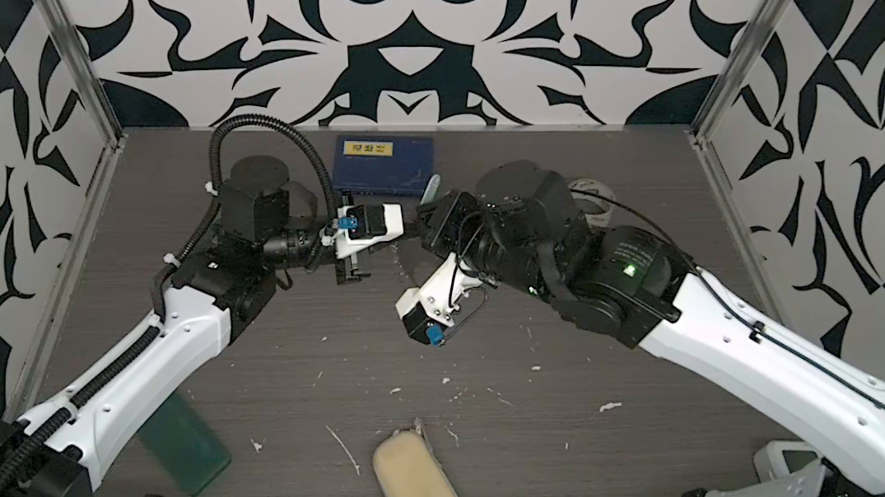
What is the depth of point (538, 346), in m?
0.946
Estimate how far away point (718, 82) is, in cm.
118.9
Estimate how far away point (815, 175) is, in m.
0.956
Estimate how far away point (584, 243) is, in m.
0.512
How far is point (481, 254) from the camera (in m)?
0.568
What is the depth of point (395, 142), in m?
1.196
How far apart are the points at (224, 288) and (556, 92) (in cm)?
84.7
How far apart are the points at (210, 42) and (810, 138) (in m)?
1.005
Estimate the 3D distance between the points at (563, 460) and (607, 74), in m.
0.699
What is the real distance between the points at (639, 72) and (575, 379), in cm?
60.0
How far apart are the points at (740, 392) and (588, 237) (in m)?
0.155
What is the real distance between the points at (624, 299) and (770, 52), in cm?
86.7
